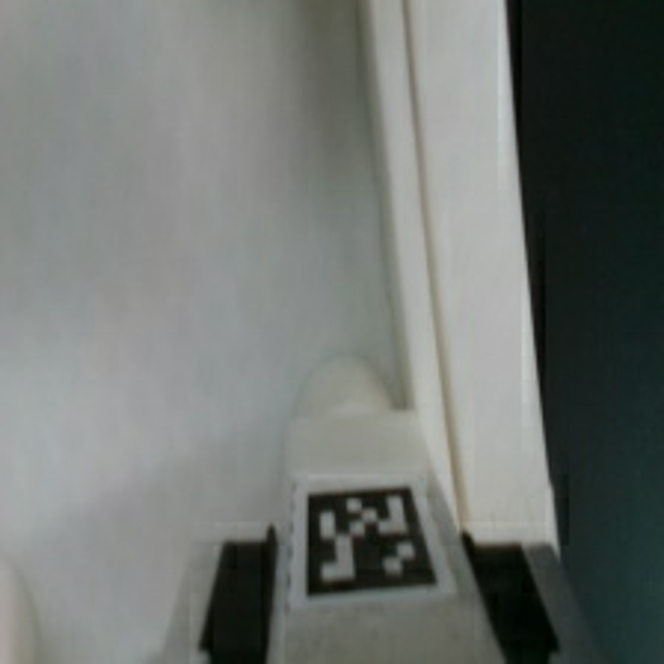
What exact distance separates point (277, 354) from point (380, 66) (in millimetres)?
56

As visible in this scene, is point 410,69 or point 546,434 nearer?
point 410,69

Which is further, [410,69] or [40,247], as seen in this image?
[40,247]

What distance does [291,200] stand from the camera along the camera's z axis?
0.426 feet

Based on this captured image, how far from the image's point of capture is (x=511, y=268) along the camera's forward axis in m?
0.109

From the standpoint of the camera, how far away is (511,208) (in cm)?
10.7

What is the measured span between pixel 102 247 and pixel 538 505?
0.121 meters

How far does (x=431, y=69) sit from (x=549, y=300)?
2.45 inches

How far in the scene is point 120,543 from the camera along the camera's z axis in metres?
0.140

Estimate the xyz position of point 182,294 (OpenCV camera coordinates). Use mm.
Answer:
(-43, -5, 132)

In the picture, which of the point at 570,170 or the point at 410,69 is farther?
the point at 570,170

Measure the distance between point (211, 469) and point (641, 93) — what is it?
0.453 ft

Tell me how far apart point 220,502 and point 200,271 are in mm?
40

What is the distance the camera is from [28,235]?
0.417 ft

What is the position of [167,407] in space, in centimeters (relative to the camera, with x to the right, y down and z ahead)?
(-4.9, 1.3, 13.5)

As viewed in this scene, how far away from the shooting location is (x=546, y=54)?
0.426 ft

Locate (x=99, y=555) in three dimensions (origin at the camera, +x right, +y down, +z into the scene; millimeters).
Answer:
(-71, 38, 140)

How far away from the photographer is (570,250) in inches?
5.42

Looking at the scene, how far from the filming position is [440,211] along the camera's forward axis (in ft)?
0.350

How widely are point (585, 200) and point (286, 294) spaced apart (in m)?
0.088

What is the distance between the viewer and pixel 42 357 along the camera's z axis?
0.132 m
